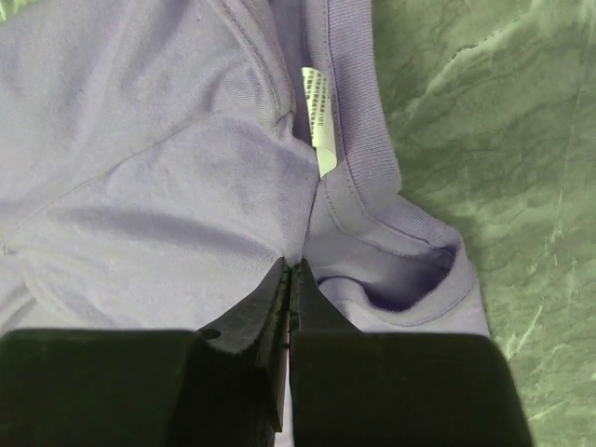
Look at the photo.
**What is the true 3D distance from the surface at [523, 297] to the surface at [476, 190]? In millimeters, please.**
64 mm

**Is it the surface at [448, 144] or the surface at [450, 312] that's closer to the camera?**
The surface at [448, 144]

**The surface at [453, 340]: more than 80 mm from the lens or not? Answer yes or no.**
No

